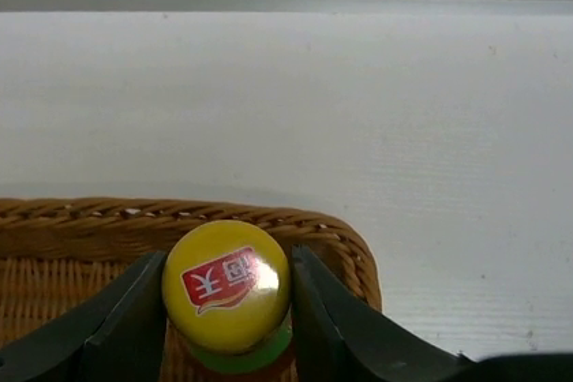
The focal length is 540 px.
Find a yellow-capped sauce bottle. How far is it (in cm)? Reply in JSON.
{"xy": [227, 269], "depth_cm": 13.4}
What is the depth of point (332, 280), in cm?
11.5
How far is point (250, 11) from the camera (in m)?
0.42
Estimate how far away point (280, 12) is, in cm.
41.9
